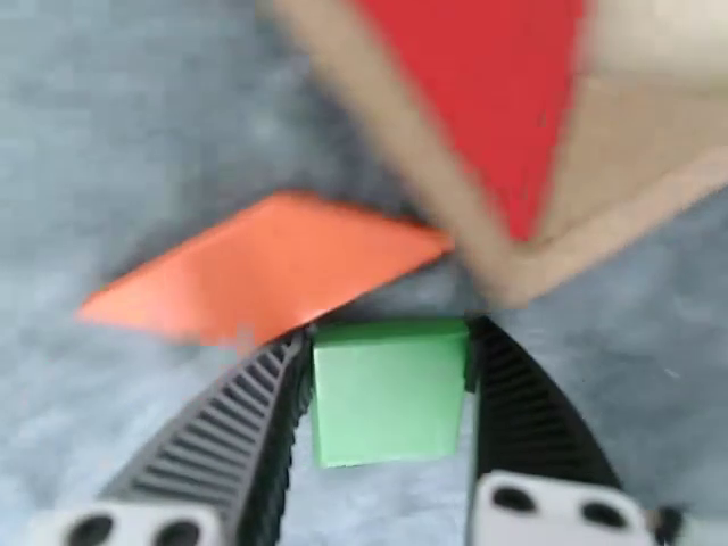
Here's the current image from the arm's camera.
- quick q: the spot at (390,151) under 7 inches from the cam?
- Yes.
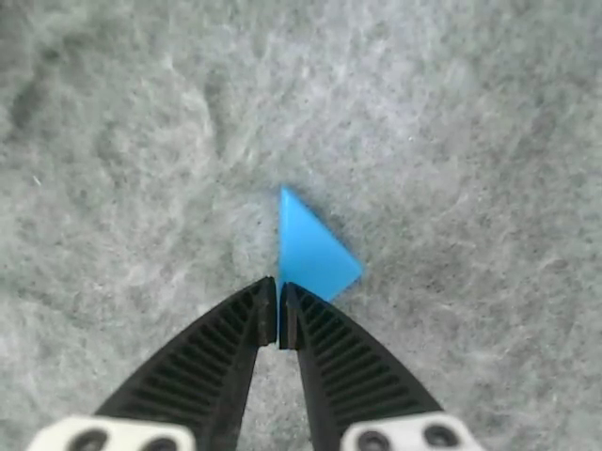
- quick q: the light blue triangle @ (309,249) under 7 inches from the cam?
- Yes.
